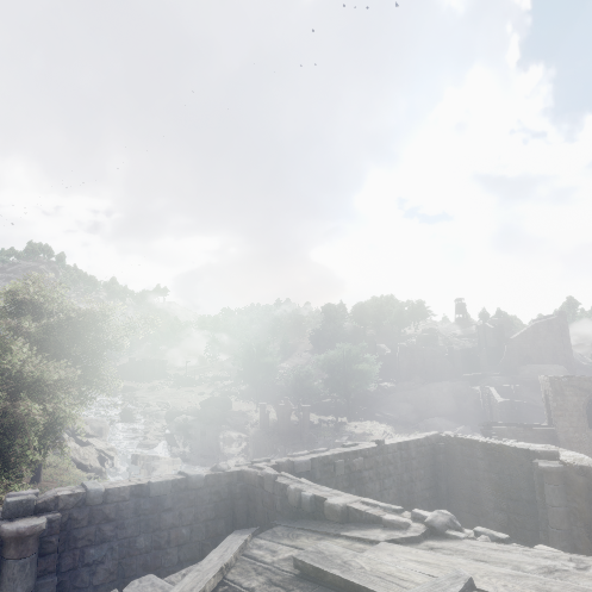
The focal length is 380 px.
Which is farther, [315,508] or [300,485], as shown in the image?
[300,485]

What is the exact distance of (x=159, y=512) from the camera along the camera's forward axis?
9.89 meters

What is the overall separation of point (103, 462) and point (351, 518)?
42.3 meters

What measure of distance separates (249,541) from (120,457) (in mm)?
42282

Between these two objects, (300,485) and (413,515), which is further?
(300,485)

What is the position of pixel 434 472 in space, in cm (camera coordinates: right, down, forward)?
(582, 748, 1645)

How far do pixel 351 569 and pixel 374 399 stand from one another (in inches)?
2784

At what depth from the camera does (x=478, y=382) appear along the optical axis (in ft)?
225

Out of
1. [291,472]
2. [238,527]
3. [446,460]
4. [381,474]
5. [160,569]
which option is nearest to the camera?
[160,569]

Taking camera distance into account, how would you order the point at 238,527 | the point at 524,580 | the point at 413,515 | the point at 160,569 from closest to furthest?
the point at 524,580 → the point at 413,515 → the point at 160,569 → the point at 238,527

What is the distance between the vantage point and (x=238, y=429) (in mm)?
57581

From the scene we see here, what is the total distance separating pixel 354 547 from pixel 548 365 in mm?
74366

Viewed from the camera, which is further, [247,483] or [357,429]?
[357,429]

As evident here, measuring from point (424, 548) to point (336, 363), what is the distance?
6084 cm

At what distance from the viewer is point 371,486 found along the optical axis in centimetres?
1419

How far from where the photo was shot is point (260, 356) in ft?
246

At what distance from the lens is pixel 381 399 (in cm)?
7203

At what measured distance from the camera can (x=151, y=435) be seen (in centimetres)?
6134

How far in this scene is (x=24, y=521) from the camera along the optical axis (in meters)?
8.02

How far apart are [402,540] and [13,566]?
747 centimetres

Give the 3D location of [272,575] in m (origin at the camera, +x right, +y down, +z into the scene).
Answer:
(-0.41, 4.73, 6.61)

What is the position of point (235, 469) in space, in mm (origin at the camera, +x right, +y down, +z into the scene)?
(-1796, 5147, 11425)

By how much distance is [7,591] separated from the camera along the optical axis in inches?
296
